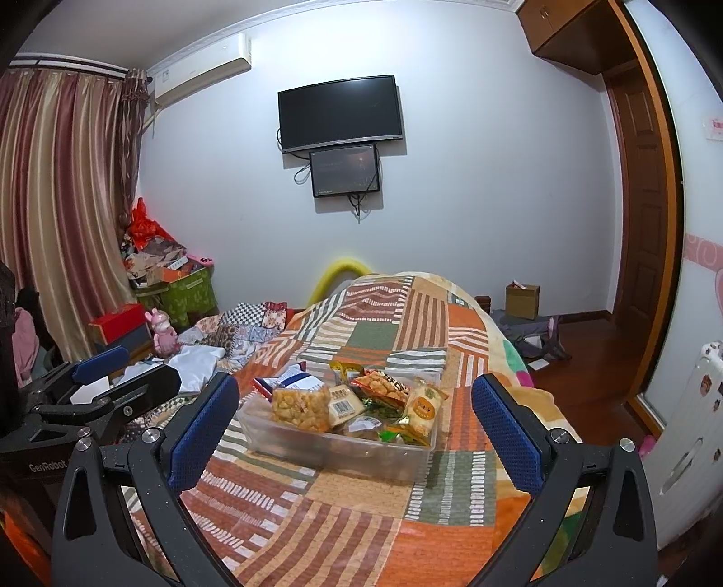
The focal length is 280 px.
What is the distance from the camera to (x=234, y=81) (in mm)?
1396

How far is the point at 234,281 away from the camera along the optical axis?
1891mm

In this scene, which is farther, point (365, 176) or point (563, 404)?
point (365, 176)

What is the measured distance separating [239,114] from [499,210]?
1835 millimetres

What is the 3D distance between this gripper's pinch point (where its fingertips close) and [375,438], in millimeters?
200

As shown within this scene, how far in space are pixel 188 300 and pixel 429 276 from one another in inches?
57.08

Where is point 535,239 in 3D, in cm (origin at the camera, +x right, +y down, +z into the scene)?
(121.9, -40.3, 154.7)

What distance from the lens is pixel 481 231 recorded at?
1588mm

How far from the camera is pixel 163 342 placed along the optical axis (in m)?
1.000

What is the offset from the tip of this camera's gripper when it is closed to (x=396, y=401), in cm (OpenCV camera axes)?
(5.3, 9.0, 20.2)

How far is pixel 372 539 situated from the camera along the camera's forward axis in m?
0.206

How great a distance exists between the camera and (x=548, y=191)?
142.1 cm

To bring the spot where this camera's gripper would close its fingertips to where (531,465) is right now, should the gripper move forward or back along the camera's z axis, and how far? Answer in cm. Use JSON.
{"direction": "back", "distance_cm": 6.9}

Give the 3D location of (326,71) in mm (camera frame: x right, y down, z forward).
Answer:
(-174, -1468, 1345)

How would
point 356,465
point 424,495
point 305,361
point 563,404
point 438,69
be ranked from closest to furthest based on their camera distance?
point 424,495
point 356,465
point 305,361
point 563,404
point 438,69

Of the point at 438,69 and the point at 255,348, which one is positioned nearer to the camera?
the point at 255,348

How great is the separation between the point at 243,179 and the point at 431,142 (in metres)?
1.227

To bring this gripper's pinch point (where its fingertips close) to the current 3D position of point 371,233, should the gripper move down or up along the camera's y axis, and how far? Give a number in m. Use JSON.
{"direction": "up", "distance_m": 0.443}

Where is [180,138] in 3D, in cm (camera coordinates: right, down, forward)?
(-131.2, -122.5, 156.1)

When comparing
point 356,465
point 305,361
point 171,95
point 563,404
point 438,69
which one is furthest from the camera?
point 171,95

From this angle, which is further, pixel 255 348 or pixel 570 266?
pixel 570 266

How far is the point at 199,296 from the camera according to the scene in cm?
169.2

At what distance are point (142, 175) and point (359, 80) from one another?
187.0 cm

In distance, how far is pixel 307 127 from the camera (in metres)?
1.432

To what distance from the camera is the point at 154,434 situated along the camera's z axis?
0.206 ft

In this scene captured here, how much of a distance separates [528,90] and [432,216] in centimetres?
120.9

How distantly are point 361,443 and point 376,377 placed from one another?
3.72 inches
